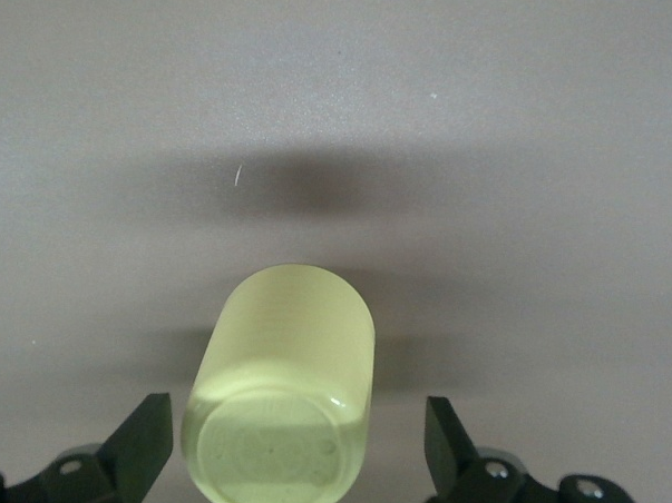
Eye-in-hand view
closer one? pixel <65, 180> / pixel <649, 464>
Pixel <65, 180>
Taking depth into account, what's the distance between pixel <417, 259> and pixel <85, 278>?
0.157m
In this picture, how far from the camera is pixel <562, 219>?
0.197m
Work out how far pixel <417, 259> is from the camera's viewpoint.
0.201m
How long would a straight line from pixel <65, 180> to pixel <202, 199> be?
0.063m
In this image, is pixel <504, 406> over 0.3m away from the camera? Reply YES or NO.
NO
